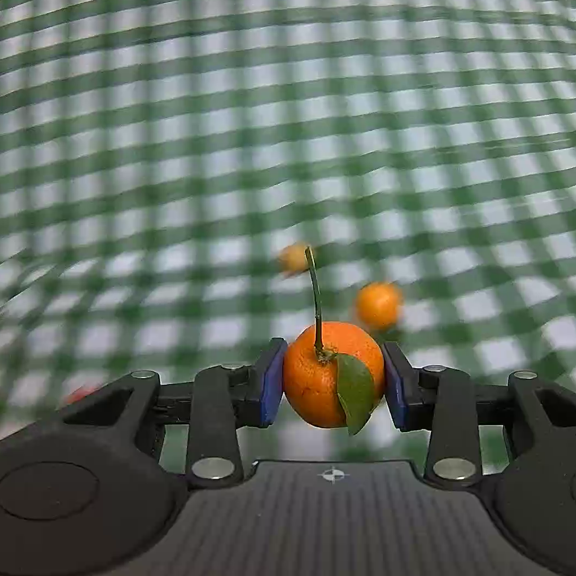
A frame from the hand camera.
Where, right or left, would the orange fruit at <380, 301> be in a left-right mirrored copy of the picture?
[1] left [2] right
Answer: [1] left
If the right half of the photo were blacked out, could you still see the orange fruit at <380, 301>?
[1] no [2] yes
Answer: [1] no
